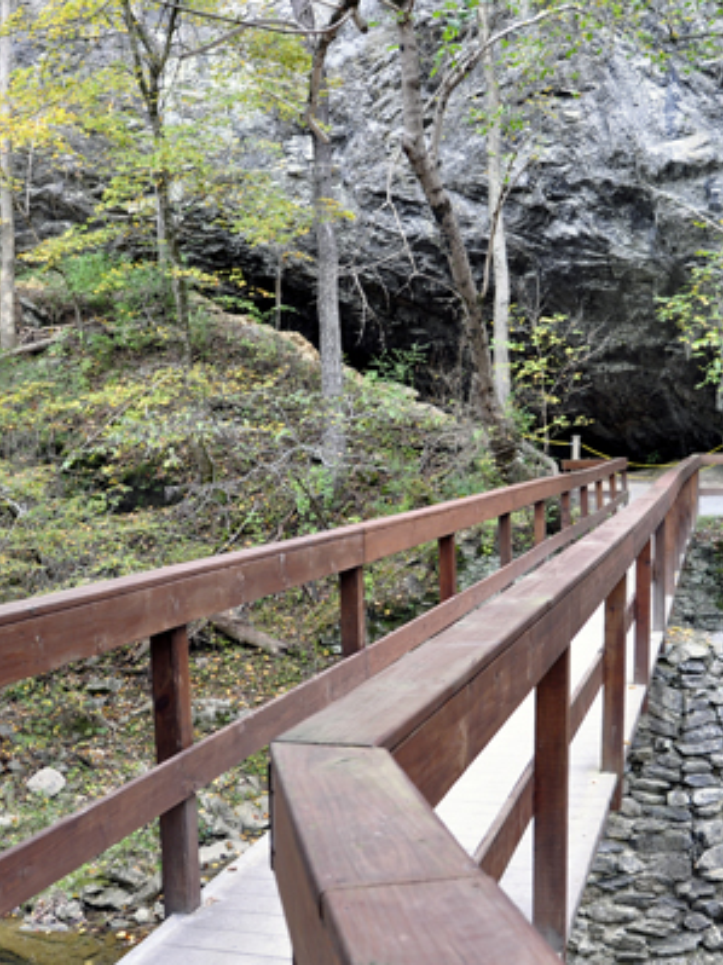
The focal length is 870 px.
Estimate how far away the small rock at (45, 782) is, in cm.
706.6
